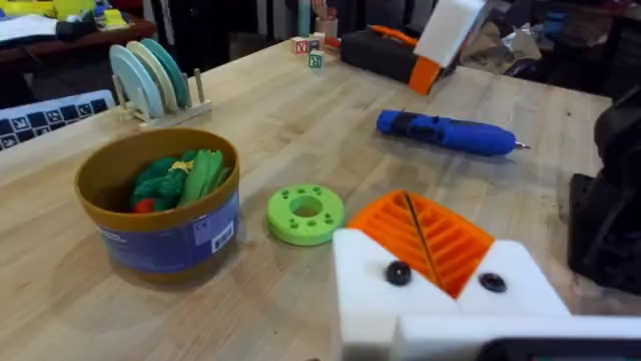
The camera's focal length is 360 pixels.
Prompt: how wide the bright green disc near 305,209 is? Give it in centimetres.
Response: It's about 8.4 centimetres across.

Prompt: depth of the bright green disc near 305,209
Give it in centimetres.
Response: The depth is 42.8 centimetres.

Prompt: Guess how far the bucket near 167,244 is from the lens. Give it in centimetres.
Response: Depth: 29.6 centimetres.

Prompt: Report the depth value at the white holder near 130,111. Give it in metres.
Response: It's about 0.596 metres away.

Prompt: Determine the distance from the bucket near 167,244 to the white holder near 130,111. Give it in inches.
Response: That's roughly 15.3 inches.

